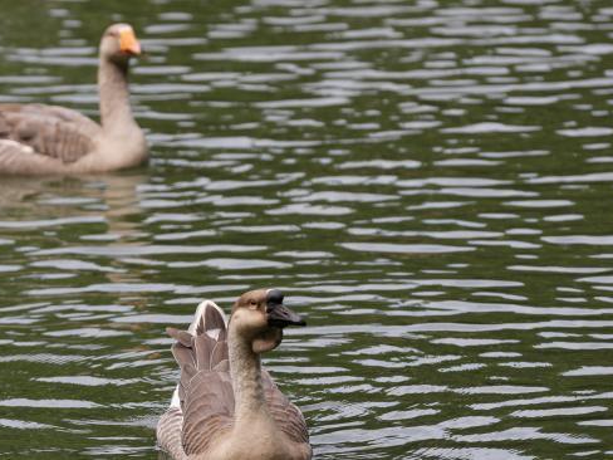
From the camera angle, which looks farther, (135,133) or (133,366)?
(135,133)

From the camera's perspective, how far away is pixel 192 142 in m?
39.7

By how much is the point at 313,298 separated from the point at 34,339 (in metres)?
2.53

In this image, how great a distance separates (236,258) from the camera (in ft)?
99.7

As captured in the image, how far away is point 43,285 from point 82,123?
33.7 feet

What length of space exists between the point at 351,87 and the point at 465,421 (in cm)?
2034

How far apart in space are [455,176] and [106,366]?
34.6ft

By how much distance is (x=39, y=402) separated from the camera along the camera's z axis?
2370cm

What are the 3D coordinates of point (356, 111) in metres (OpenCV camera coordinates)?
(0.54, -1.30, 40.47)

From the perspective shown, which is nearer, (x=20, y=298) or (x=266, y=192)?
(x=20, y=298)

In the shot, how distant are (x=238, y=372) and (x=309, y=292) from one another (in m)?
7.80

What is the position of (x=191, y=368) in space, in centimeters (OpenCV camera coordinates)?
(-71, 85, 2264)

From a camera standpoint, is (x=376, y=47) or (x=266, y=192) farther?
(x=376, y=47)

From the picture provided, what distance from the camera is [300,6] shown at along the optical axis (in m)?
51.6

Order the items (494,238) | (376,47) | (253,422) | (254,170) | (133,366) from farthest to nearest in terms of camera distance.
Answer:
(376,47)
(254,170)
(494,238)
(133,366)
(253,422)

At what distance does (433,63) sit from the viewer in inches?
1743

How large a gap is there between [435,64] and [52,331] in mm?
18027

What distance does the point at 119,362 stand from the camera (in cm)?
2522

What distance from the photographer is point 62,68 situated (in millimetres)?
45846

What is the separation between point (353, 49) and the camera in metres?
46.3

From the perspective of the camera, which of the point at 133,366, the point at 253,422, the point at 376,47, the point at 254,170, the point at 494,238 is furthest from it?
the point at 376,47

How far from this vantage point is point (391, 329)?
85.7 ft

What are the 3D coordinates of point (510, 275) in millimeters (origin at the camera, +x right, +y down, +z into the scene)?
(1583, 356, 28608)
